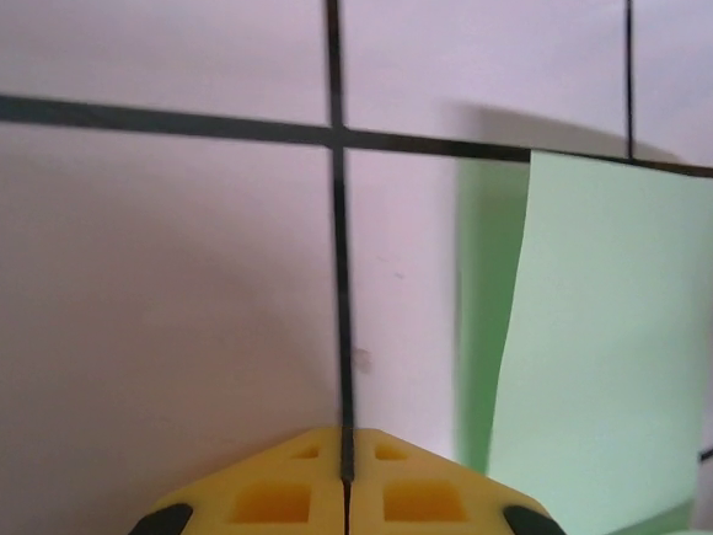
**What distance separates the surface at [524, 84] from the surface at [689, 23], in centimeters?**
I'd say 8.5 cm.

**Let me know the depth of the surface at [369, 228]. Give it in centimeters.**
Approximately 9.8 cm.

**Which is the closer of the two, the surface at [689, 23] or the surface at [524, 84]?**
It's the surface at [524, 84].

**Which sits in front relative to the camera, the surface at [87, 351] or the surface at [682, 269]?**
The closer one is the surface at [87, 351].

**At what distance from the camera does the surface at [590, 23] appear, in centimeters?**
Roughly 13.5 cm from the viewpoint.

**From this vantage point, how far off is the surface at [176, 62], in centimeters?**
7.8 cm or so.

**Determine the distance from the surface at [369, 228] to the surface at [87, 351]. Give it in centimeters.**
Somewhere around 5.5 cm.

